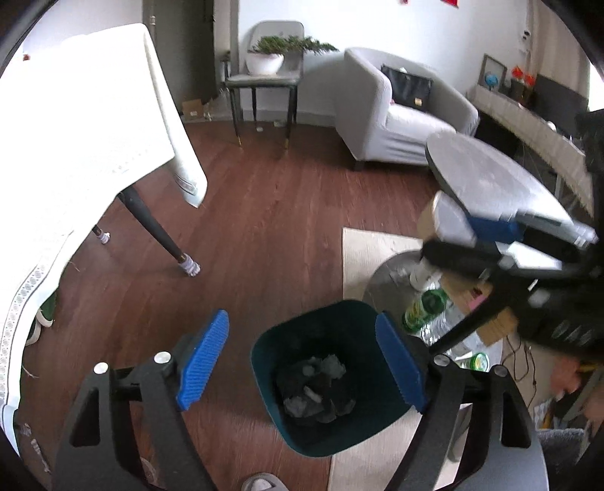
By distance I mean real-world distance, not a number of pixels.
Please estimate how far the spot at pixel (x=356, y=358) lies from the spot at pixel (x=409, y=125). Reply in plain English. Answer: roughly 100.1 cm
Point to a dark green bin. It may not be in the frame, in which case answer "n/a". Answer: (x=389, y=407)
